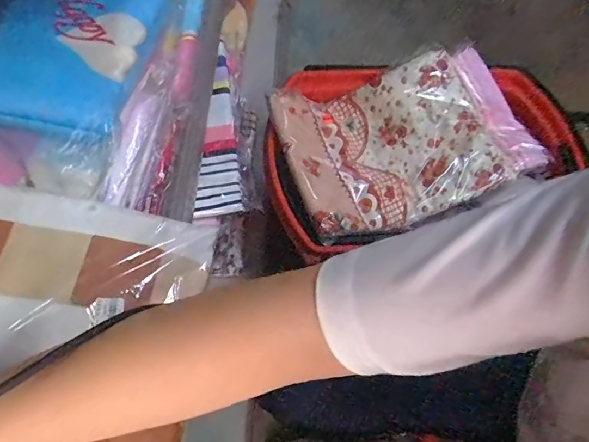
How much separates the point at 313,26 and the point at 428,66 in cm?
44.9

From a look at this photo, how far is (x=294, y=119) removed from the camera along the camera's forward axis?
66.9 cm

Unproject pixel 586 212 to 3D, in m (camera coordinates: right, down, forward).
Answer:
(0.130, -0.004, 0.187)

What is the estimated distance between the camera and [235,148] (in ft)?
2.25

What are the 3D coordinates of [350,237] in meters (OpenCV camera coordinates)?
(0.080, 0.023, 0.594)

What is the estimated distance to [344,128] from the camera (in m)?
0.74

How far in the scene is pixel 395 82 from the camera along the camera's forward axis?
0.70 meters

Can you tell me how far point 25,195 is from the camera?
0.32 m

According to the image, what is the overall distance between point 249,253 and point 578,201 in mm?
610

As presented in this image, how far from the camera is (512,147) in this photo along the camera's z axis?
717mm

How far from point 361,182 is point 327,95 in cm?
18.4

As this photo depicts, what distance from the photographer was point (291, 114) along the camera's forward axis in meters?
0.67

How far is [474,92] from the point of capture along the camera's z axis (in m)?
0.72

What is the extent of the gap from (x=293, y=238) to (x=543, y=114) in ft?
1.63

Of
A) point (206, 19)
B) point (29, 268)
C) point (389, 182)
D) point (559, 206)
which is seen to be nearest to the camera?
point (559, 206)

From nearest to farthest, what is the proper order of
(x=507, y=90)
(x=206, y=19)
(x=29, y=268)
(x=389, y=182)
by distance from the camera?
1. (x=29, y=268)
2. (x=206, y=19)
3. (x=389, y=182)
4. (x=507, y=90)

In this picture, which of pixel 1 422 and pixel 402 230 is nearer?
pixel 1 422

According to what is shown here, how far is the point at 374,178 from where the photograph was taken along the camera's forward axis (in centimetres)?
68.3

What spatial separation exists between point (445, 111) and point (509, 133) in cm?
12.7

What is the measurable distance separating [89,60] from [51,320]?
22.9 centimetres

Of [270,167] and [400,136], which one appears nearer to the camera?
[270,167]

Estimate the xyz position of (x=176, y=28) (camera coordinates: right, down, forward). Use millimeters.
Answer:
(-156, -255, 557)

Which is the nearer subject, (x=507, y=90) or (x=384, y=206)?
(x=384, y=206)
